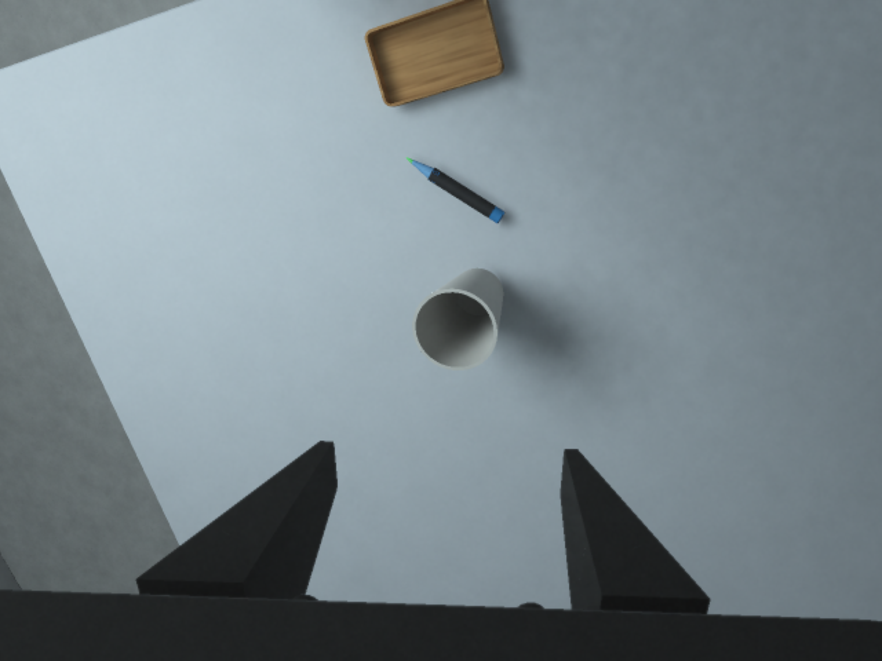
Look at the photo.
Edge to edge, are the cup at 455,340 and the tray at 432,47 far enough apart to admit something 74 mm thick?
Yes

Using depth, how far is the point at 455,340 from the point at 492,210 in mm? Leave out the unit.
126

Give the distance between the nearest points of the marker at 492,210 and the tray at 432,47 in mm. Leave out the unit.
45

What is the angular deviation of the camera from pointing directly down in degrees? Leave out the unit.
25

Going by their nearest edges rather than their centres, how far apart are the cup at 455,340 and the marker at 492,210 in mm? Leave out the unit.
48

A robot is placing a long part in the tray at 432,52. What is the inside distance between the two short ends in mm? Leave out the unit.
106

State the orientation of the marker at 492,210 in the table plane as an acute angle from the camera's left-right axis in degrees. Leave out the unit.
29

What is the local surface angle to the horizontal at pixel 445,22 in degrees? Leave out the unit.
0

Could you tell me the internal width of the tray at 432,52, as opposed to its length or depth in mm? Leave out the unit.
60

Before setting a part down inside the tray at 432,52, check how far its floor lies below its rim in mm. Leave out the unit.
14

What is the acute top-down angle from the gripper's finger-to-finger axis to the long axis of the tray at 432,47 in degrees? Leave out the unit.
17

